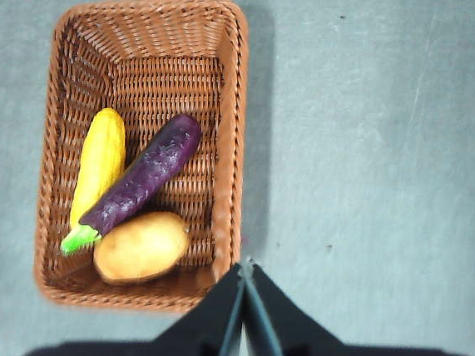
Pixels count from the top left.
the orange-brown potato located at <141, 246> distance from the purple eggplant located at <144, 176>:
64 mm.
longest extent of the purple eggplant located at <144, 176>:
151 mm.
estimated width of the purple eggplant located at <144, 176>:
31 mm.
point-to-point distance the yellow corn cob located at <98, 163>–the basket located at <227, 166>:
124 mm.
